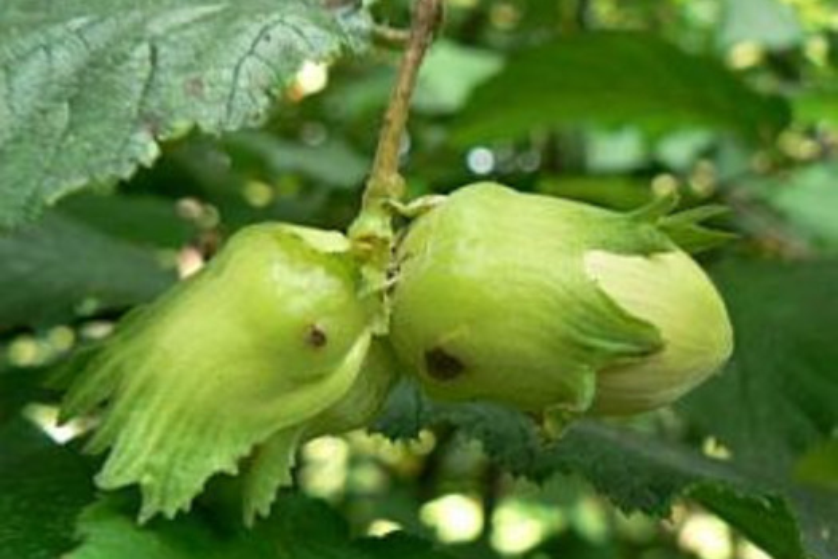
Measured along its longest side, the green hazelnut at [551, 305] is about 0.023 m.
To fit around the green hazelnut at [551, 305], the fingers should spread 0.015 m.
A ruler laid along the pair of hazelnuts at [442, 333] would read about 0.045 m.
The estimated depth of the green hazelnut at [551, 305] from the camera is 0.189 m.
